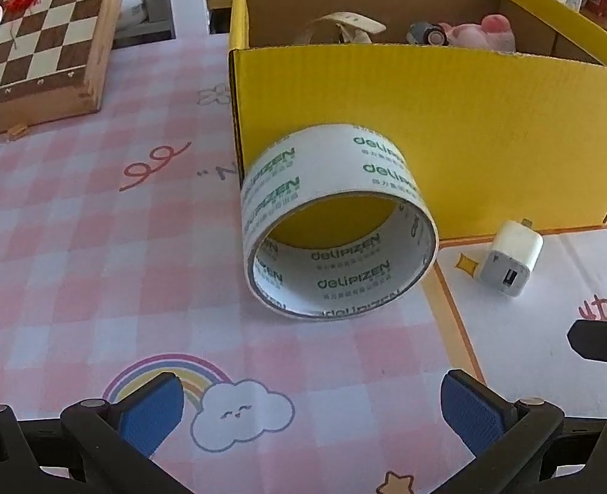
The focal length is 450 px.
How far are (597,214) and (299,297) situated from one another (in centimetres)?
20.6

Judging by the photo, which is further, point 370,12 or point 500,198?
point 370,12

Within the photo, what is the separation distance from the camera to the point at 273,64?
6.36 inches

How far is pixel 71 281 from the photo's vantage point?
232mm

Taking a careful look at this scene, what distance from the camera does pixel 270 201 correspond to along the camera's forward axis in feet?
0.56

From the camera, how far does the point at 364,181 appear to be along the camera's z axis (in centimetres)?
16.0

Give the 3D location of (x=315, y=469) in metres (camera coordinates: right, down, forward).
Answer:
(0.004, 0.089, 0.166)

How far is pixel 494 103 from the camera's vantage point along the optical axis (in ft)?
0.60

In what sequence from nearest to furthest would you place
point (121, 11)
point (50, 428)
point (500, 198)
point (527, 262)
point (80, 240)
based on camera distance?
point (50, 428) → point (527, 262) → point (500, 198) → point (80, 240) → point (121, 11)

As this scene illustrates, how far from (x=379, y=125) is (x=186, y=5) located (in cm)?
38.0

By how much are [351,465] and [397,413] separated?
0.03 meters

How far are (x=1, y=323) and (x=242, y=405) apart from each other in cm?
15.0

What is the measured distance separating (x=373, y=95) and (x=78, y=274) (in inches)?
7.28

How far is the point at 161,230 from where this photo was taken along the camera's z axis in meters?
0.26

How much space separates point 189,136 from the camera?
0.33 meters

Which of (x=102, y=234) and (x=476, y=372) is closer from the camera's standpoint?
(x=476, y=372)

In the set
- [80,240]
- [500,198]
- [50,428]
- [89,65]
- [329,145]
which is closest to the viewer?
[50,428]

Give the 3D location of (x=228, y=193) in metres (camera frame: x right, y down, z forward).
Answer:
(-0.047, -0.033, 0.279)

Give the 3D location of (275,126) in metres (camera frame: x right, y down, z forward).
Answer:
(-0.012, -0.050, 0.182)

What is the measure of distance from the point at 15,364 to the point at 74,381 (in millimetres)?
41

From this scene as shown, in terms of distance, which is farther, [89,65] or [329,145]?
[89,65]

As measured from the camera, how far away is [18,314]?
21.5cm

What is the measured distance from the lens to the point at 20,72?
321mm
